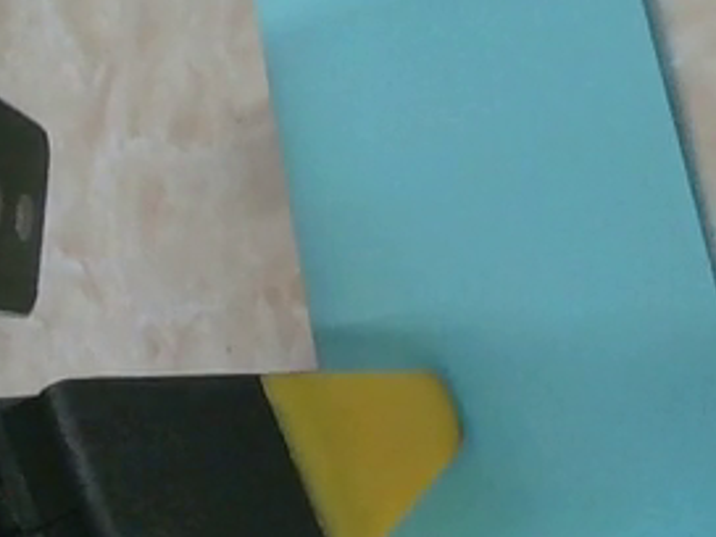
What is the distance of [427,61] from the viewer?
0.233 meters

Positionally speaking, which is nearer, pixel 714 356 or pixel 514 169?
pixel 714 356

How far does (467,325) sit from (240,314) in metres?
0.121

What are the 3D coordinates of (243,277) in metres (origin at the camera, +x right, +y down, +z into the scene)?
(-0.035, 0.003, 0.325)

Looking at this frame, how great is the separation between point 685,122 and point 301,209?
0.394 ft

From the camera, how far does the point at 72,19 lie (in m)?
0.429

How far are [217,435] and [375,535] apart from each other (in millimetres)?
31

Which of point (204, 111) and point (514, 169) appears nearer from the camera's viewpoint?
point (514, 169)

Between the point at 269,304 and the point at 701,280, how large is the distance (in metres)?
0.159

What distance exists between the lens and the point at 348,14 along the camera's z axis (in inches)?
10.11

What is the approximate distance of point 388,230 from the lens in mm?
244

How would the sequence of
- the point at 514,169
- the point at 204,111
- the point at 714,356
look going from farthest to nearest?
the point at 204,111
the point at 514,169
the point at 714,356

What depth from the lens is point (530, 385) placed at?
0.212 metres

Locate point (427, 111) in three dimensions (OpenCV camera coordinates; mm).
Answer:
(16, -35, 234)

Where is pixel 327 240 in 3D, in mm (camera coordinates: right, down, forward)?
(-7, -7, 263)

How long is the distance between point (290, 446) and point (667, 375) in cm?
6.9

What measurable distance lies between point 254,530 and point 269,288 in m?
0.147

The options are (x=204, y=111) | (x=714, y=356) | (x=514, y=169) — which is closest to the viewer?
(x=714, y=356)

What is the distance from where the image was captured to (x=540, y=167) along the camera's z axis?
0.207m

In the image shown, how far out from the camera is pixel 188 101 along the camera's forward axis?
34.6 centimetres

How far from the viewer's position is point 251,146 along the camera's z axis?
314mm

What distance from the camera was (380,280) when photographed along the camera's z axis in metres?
0.245
